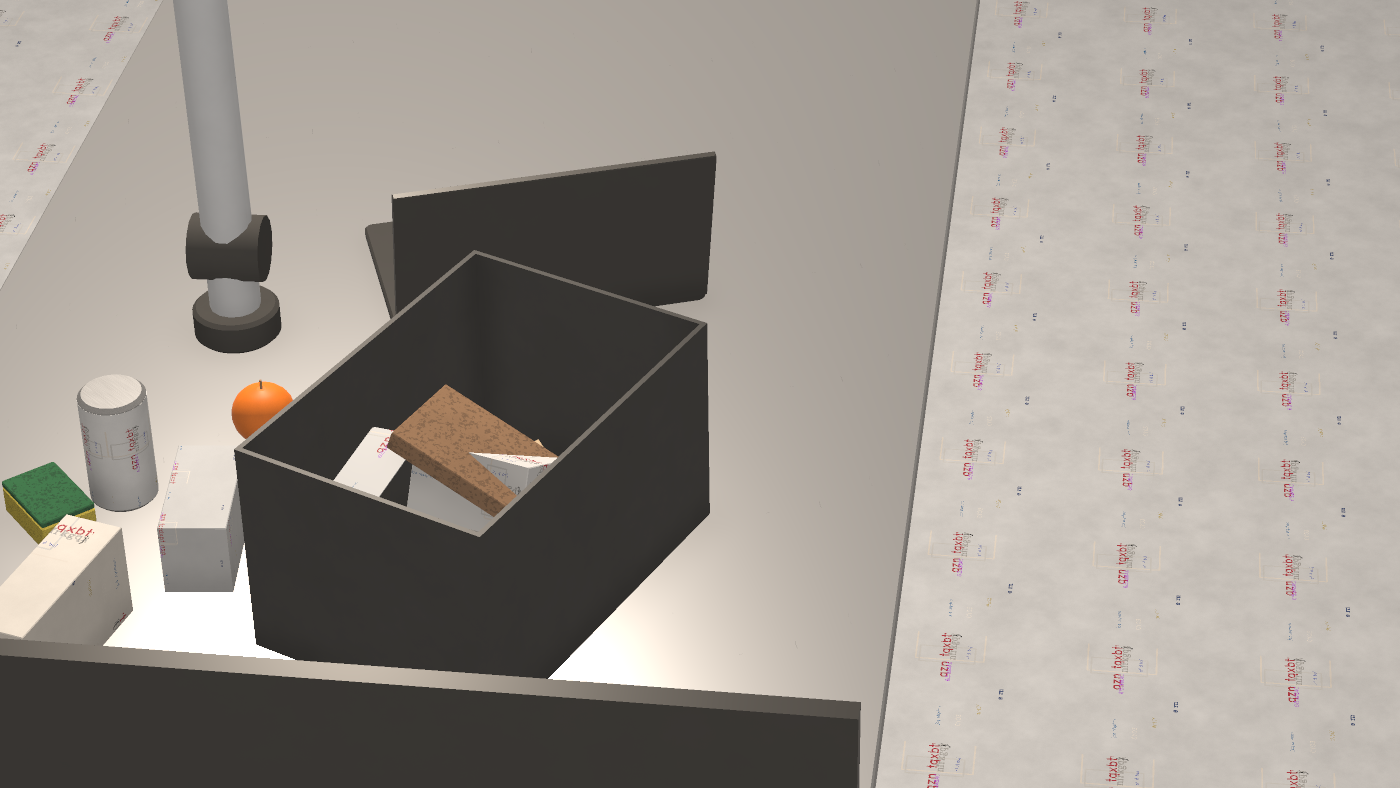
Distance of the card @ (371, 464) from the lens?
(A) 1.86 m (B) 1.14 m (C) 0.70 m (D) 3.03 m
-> (D) 3.03 m
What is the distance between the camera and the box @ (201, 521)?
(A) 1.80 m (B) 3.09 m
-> (B) 3.09 m
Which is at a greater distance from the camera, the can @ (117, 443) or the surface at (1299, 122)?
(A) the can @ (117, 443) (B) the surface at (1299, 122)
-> (B) the surface at (1299, 122)
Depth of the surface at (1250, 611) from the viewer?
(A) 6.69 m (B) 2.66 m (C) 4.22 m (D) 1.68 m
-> (C) 4.22 m
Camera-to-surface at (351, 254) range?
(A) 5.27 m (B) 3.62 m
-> (B) 3.62 m
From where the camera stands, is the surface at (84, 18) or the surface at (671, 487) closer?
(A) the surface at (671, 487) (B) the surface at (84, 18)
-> (A) the surface at (671, 487)
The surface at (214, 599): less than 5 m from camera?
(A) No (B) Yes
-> (B) Yes
